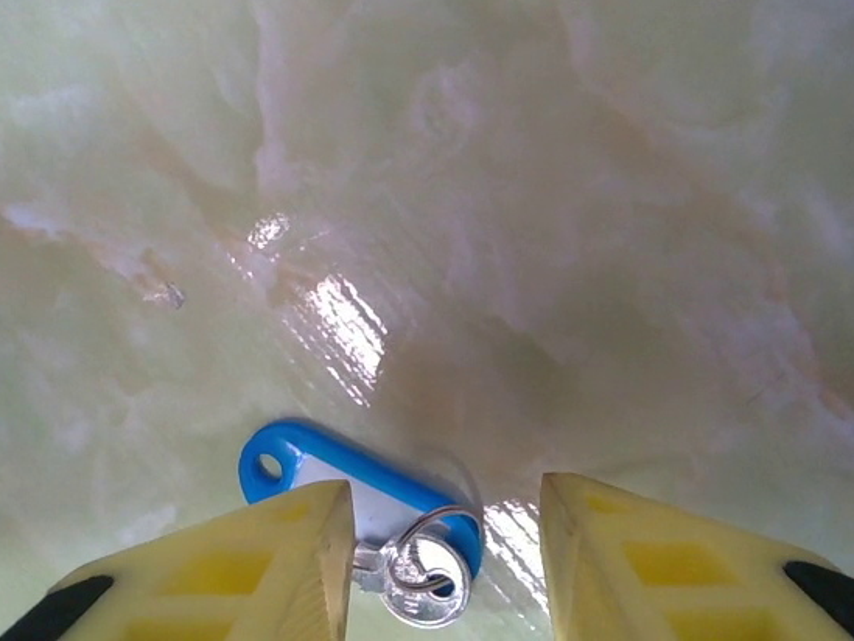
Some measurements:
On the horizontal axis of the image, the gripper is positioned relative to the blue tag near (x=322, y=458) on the right.
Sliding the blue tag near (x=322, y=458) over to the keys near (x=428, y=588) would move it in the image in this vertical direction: down.
